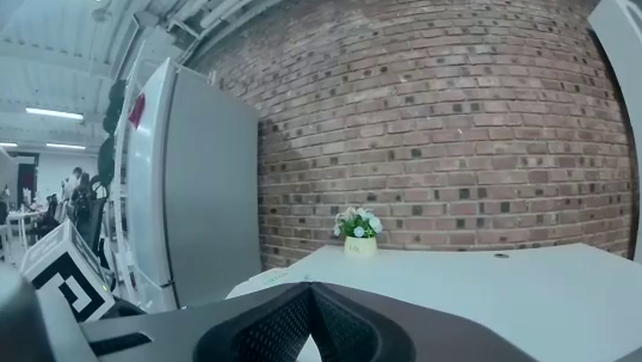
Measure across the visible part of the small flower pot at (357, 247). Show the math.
Physical size ~ 11.8 cm
Edges: (344, 246), (376, 247)
Apparent size = sqrt((376 - 344)**2 + (247 - 246)**2) = 32 px
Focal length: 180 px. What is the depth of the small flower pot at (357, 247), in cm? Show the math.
Distance from the camera = focal length * physical size / apparent size = 180 * 11.8 / 32 = 66.4 cm
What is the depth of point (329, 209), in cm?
81.8
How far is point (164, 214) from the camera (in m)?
0.492
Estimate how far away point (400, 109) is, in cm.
67.8
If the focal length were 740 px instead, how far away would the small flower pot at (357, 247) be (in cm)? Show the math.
Distance from the camera = focal length * physical size / apparent size = 740 * 11.8 / 32 = 272.9 cm
